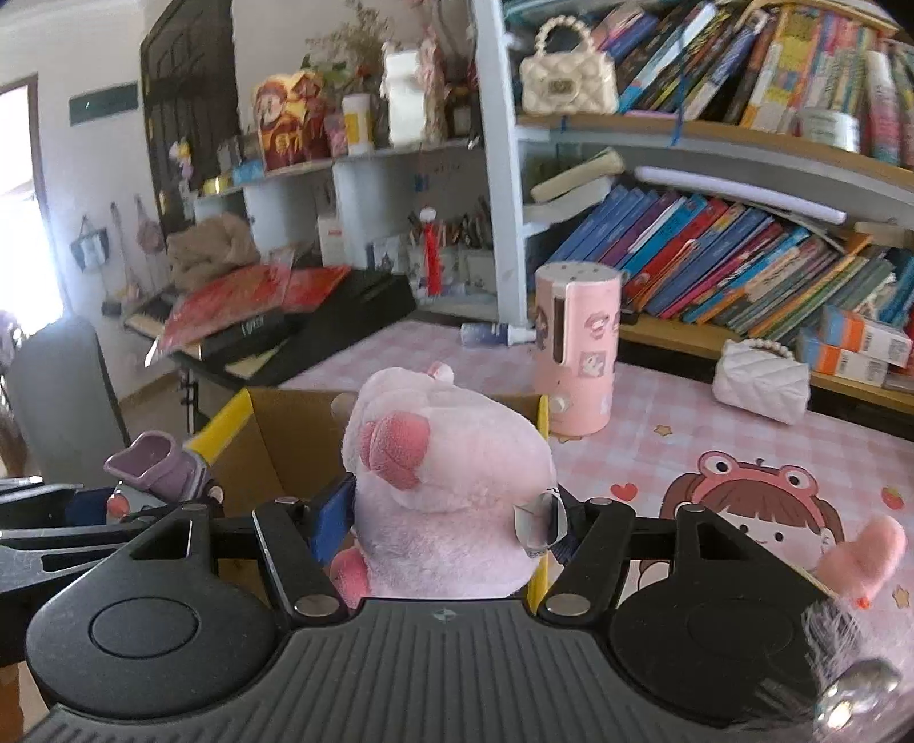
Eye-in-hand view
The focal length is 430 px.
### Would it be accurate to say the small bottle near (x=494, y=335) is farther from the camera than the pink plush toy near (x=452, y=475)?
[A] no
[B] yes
[B]

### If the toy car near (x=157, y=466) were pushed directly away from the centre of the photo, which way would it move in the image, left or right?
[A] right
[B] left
[B]

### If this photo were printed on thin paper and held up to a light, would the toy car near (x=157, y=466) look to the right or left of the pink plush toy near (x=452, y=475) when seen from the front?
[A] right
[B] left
[B]

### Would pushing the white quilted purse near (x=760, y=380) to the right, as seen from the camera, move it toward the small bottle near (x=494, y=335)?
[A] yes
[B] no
[B]

